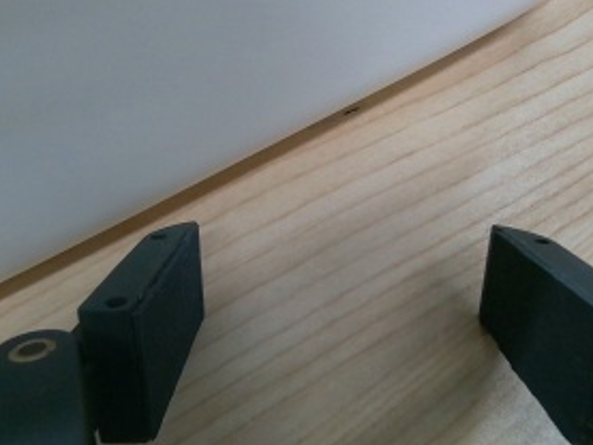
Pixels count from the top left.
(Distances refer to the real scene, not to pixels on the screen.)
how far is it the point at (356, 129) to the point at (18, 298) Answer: 9.9 centimetres.
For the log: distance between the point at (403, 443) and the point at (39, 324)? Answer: 8.6 centimetres.
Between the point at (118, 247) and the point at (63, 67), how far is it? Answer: 4.8 centimetres.
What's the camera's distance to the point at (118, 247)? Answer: 11.8 centimetres.
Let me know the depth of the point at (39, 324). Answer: 10.8 centimetres.
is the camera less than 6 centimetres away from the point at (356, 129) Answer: Nope.
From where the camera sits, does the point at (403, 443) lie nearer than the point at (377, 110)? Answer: Yep.
